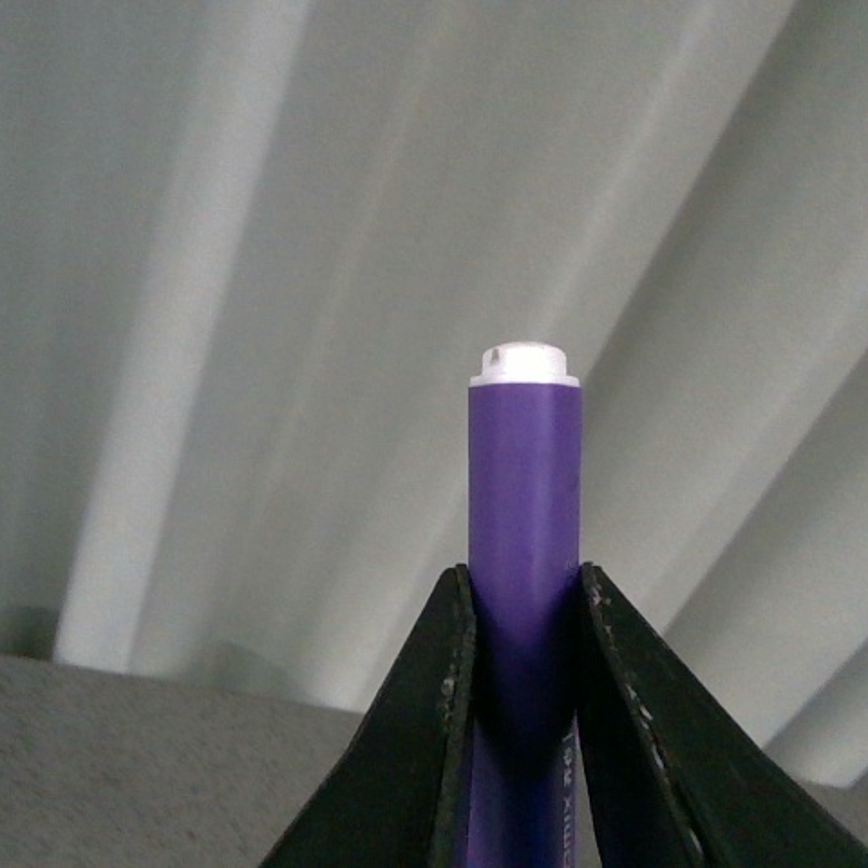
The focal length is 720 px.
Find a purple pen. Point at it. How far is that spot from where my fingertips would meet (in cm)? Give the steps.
Where the fingertips would meet: pixel (513, 596), depth ≈ 10.2 cm
Purple pen: pixel (525, 396), depth ≈ 9.0 cm
Ahead = object depth − fingertip depth = 9.0 − 10.2 = -1.2 cm
Right of the fingertips ≈ 0.0 cm
Down from the fingertips ≈ -2.7 cm
Distance = √(ahead² + right² + down²) = √((-1.2)² + 0.0² + (-2.7)²) = 3.0 cm
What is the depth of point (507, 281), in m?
0.364
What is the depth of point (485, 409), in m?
0.093
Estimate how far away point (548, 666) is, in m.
0.089
